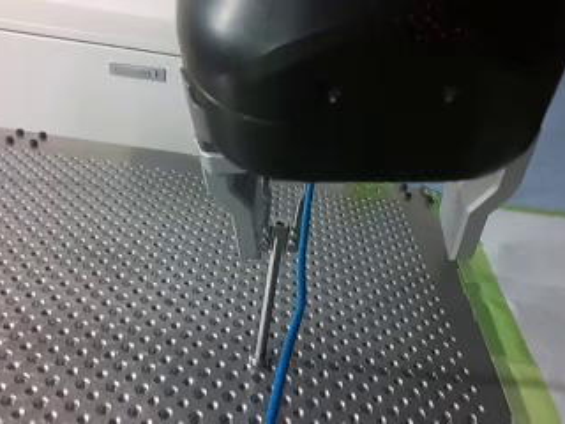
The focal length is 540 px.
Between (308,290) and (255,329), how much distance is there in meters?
0.082

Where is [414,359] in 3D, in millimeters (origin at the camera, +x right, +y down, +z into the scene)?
(110, 123, 439)

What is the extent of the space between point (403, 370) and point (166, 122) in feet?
3.007

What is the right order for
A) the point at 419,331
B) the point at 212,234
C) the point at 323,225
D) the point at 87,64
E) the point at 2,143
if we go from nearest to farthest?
the point at 419,331
the point at 212,234
the point at 323,225
the point at 2,143
the point at 87,64

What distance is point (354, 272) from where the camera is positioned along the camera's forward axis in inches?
21.49

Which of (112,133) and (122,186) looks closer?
(122,186)

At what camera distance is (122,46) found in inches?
44.88

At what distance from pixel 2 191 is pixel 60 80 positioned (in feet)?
2.128

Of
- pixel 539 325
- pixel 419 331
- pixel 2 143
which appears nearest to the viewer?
pixel 419 331

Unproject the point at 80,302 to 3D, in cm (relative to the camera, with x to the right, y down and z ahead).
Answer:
(-16.7, 7.6, 45.4)

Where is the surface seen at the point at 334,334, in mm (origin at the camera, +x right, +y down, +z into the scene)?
(45, 106, 458)

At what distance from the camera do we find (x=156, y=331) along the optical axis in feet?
1.417

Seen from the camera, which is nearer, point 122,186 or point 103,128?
point 122,186

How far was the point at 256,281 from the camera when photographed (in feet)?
1.668

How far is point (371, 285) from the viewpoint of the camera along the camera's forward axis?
1.739 ft

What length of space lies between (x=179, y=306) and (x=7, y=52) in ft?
3.042

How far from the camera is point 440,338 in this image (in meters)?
0.469

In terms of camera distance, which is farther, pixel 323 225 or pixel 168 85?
pixel 168 85

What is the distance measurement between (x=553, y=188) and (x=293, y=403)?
68.0cm

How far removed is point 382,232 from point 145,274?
28.2cm

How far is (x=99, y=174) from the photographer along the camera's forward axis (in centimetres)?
66.7

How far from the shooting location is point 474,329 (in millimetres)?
487

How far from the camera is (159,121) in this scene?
3.959 feet
